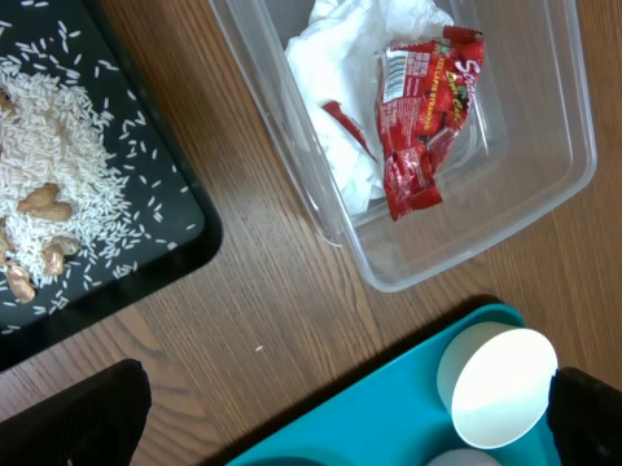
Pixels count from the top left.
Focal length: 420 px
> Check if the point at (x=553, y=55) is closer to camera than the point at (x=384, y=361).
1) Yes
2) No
1)
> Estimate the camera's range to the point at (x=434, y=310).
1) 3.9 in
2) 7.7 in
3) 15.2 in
3)
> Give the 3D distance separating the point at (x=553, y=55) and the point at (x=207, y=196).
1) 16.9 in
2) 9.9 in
2)
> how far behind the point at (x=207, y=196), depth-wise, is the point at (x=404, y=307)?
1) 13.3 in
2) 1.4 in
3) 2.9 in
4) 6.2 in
3)
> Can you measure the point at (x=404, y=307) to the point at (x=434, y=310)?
1.3 in
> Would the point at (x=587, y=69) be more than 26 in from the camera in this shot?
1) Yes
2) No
2)
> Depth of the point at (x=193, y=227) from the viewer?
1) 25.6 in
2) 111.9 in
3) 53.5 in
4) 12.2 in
4)
